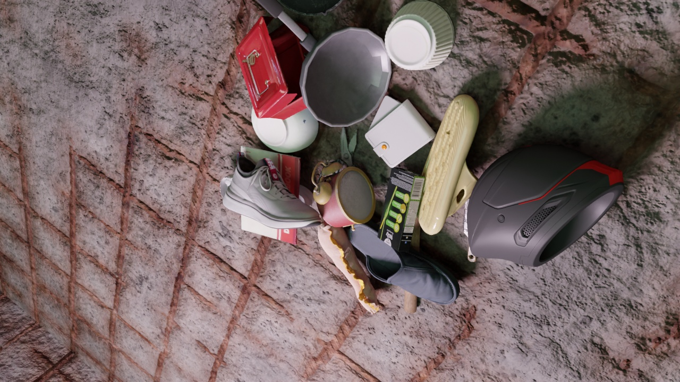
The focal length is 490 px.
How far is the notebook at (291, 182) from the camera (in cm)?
110.5
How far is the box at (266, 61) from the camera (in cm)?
92.4
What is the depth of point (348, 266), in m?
1.06
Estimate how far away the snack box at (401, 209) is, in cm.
94.7
